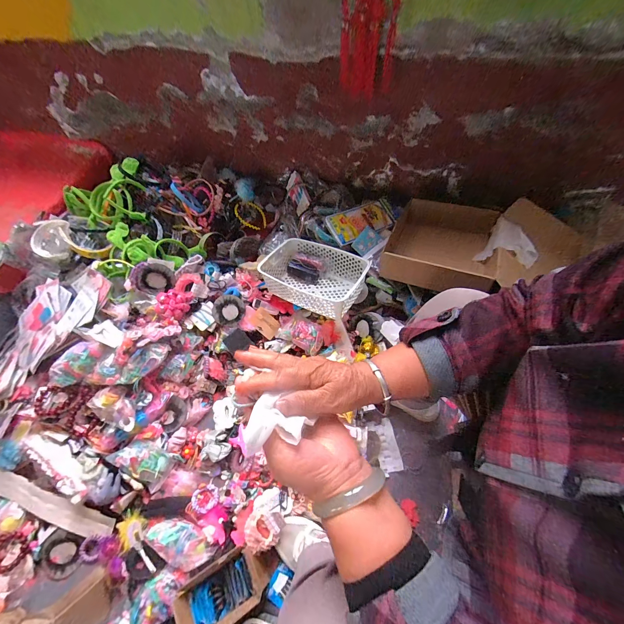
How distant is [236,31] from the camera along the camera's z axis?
0.847 m

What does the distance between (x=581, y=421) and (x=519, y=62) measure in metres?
0.963

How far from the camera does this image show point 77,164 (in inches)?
47.37

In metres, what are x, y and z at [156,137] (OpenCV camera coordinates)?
(-0.639, -0.717, 1.183)

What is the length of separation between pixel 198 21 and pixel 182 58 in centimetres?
11.2

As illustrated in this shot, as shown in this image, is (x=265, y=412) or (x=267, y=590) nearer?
(x=265, y=412)

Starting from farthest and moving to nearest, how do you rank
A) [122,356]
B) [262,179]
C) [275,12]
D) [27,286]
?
[262,179]
[27,286]
[275,12]
[122,356]

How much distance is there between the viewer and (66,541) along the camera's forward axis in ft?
2.195

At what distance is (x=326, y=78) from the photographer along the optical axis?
0.911 meters

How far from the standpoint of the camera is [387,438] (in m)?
0.746

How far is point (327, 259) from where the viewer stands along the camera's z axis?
36.06 inches

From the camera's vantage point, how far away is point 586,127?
2.818 feet

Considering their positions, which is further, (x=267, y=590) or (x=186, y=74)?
(x=186, y=74)

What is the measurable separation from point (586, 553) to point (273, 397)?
0.813 ft

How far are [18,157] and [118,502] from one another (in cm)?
153.0

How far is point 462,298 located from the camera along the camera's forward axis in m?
0.441

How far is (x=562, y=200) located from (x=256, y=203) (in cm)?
109.2

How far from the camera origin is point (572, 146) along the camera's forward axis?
2.980 ft

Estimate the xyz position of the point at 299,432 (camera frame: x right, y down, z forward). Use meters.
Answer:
(-0.012, 0.111, 0.268)

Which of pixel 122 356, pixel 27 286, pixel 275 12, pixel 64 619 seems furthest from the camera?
pixel 27 286

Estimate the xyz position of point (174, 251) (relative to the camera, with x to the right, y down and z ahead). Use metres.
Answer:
(-0.443, -0.196, 0.927)

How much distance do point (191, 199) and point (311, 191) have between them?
0.432 m

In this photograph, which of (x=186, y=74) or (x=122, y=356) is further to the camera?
(x=186, y=74)
